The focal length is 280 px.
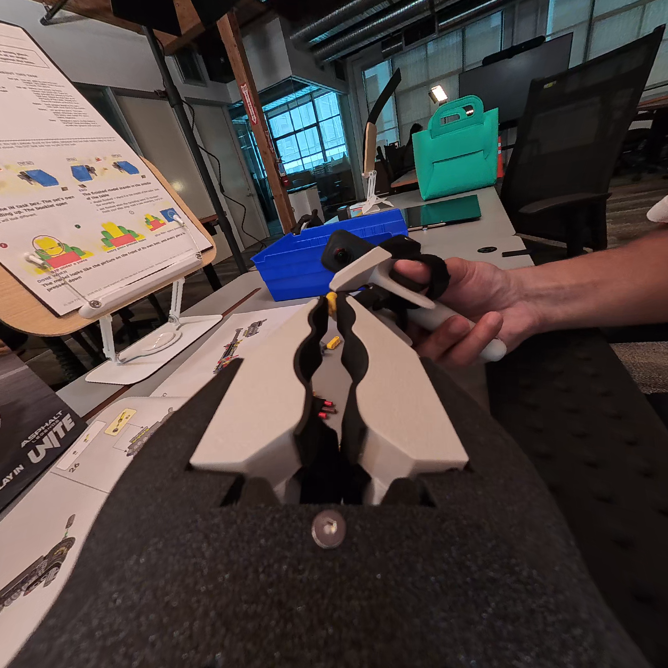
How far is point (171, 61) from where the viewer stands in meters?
4.16

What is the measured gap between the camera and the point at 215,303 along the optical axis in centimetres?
71.1

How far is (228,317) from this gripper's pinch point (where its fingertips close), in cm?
50.2

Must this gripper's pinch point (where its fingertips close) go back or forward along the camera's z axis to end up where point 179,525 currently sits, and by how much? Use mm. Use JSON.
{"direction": "back", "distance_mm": 99}

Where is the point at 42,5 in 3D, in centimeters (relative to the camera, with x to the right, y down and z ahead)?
(-301.0, -339.4, 289.2)

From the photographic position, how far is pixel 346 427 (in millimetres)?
79

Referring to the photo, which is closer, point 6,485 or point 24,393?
point 6,485

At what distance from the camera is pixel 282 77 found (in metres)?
4.76

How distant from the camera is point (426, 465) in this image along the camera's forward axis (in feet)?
0.21

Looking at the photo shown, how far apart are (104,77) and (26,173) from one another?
15.627 feet

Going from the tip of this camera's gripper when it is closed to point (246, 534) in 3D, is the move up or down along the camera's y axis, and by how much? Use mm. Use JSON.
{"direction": "down", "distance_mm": 49}

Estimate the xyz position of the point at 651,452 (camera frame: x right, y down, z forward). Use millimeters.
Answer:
(190, 71, 168)

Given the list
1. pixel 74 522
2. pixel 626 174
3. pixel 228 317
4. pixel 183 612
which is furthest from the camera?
pixel 626 174

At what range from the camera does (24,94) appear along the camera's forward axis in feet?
1.38

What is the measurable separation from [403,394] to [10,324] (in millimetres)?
469

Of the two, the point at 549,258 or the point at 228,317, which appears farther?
the point at 549,258

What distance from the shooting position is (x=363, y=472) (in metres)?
0.21

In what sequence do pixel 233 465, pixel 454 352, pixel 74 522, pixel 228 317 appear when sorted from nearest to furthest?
pixel 233 465
pixel 454 352
pixel 74 522
pixel 228 317

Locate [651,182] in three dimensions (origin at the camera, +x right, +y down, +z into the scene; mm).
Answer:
(3343, -1599, 2951)

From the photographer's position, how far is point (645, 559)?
131 mm

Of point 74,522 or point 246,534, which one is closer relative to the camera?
point 246,534

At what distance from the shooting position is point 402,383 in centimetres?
8.6

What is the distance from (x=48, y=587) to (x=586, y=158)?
1459 millimetres

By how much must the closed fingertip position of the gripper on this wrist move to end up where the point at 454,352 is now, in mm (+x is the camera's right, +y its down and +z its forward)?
(96, 29, 70)

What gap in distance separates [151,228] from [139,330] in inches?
94.57

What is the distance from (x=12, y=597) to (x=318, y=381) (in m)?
0.29

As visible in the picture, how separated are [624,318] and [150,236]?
64.0cm
